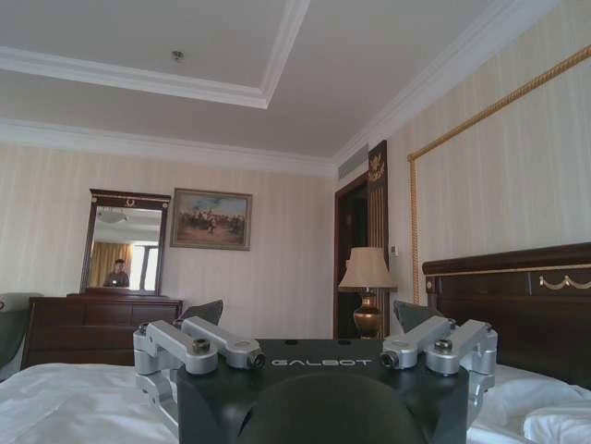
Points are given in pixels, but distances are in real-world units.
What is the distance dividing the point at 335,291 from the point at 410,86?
2.15 meters

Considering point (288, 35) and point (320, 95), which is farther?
point (320, 95)

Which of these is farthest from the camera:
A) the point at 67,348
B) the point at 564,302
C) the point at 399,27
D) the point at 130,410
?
the point at 67,348

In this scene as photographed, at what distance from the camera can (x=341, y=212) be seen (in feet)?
12.98

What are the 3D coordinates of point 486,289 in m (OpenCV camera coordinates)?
(0.970, 0.325, 1.797)

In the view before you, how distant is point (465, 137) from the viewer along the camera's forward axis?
2.10m

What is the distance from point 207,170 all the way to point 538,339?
3197mm

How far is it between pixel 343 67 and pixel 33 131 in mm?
2959

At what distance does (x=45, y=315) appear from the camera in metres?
2.81

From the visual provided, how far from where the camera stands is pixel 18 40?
2.40m

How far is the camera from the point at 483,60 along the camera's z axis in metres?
2.01

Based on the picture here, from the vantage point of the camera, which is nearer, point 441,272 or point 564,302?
point 564,302

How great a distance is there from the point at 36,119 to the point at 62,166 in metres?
0.46

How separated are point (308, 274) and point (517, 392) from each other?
2690 millimetres

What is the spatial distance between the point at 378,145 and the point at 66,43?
245.0 centimetres

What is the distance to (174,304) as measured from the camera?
3.07m

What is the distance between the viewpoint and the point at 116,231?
135.81 inches

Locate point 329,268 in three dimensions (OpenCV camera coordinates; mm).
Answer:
(408, 479, 3969)

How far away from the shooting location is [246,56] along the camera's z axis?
2.58 meters

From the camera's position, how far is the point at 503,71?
6.132 feet

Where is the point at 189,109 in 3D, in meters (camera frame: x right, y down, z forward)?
(-0.877, -0.989, 3.095)

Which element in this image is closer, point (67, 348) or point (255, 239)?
point (67, 348)

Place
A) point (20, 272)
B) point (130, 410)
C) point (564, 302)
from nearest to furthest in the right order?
point (130, 410), point (564, 302), point (20, 272)
